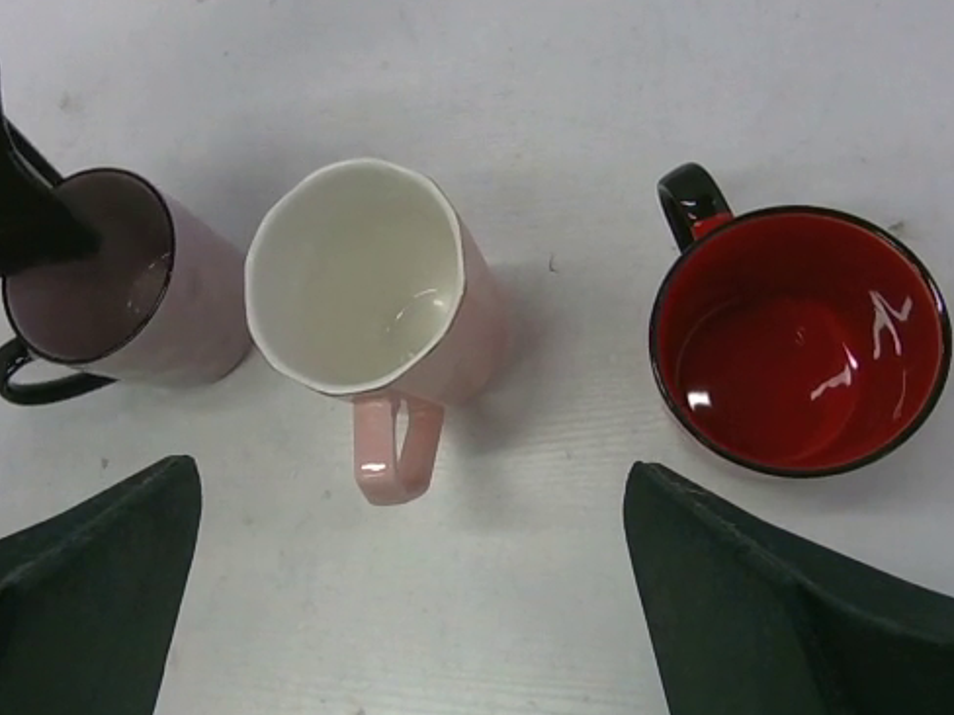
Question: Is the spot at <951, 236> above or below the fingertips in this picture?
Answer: Above.

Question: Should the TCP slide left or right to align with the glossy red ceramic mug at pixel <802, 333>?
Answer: Right.

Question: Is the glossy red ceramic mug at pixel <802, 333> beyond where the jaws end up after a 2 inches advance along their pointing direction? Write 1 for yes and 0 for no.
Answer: 1

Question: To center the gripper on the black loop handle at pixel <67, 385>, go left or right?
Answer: Left.

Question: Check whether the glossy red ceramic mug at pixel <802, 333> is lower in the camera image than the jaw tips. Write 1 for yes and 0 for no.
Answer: 0.

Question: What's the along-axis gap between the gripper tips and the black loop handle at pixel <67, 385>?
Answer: 175 millimeters.

